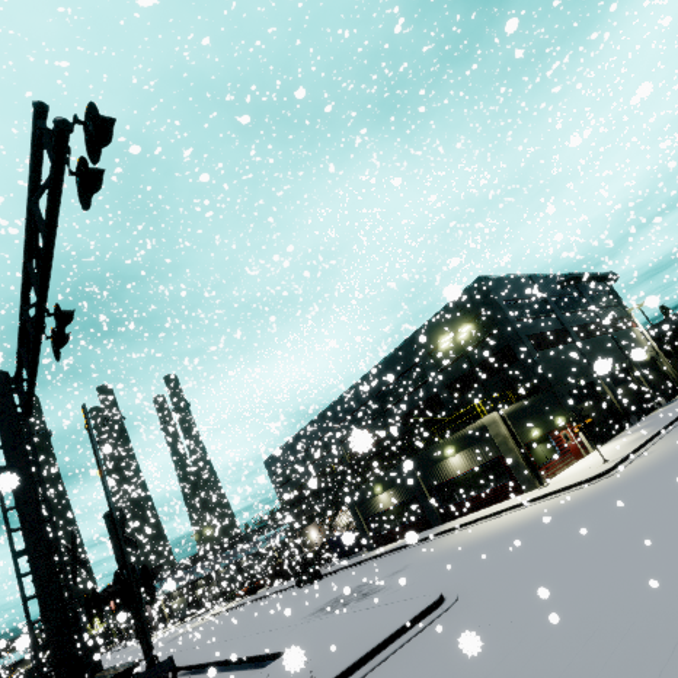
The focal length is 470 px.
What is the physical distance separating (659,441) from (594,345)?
19457 mm

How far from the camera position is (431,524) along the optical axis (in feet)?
106

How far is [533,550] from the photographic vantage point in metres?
13.9

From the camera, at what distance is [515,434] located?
2775cm

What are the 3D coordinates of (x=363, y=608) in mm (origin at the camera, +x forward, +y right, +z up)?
(15522, 829, -9431)

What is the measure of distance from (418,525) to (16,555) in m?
28.8

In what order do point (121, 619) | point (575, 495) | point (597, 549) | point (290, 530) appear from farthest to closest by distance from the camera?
point (290, 530), point (575, 495), point (597, 549), point (121, 619)

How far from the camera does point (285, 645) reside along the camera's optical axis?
619 inches

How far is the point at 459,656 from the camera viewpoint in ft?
28.0

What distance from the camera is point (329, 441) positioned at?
52801 millimetres

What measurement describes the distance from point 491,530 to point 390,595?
6.56 meters

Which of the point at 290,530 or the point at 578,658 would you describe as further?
the point at 290,530

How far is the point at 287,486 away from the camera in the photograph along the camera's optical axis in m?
60.1

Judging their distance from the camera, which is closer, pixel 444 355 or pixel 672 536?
pixel 672 536

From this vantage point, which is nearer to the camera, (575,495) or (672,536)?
(672,536)

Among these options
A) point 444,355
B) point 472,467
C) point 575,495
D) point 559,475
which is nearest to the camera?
point 575,495

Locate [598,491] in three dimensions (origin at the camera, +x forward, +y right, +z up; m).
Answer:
(18.39, 10.34, -6.16)

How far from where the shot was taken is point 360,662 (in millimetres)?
10286

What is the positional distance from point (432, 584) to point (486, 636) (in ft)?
24.2

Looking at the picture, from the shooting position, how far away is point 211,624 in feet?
142

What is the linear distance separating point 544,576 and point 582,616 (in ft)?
10.8

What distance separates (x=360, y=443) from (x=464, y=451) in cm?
2853

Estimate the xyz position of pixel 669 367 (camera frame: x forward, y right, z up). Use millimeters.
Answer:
(48549, 33995, -3208)
